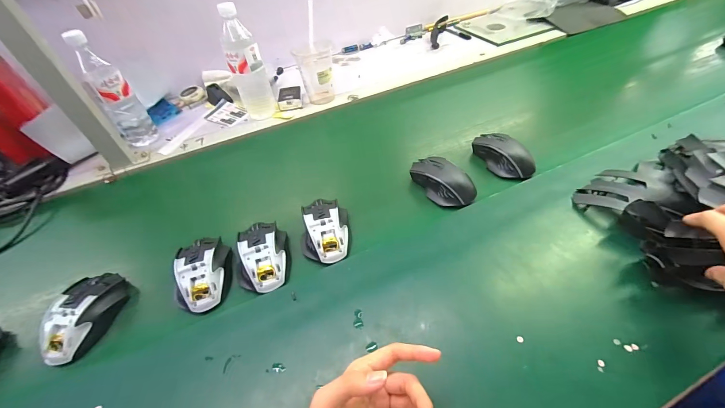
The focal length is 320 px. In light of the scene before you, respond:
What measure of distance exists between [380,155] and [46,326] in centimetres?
80.1

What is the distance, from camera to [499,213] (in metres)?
0.480

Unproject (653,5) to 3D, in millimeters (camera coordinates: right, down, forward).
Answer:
(948, -644, 1025)

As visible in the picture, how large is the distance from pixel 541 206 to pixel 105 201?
30.32 inches

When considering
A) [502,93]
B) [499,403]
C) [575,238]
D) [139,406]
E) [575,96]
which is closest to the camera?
[499,403]

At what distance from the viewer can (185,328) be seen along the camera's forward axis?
394 mm

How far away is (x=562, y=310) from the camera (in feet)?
1.223

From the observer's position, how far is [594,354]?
13.29 inches

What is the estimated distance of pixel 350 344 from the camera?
36.4 centimetres

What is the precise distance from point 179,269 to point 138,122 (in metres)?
0.411

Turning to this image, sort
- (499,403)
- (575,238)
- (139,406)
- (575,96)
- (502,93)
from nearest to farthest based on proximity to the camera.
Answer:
(499,403), (139,406), (575,238), (502,93), (575,96)

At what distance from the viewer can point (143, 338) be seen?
1.298ft

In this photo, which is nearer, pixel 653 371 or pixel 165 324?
pixel 653 371

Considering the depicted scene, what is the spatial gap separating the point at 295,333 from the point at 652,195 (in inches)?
20.35

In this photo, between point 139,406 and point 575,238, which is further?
point 575,238

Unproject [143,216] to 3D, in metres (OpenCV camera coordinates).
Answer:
(-0.482, 0.028, 0.693)

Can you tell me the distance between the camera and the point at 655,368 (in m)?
0.324

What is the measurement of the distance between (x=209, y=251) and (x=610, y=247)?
0.540 meters

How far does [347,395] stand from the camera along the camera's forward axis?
0.793 feet

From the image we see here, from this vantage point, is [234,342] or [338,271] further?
[338,271]

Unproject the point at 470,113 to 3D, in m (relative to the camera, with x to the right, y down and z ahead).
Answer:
(0.360, -0.303, 1.054)

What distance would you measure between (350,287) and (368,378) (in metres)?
0.172

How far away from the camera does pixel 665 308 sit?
36.1cm
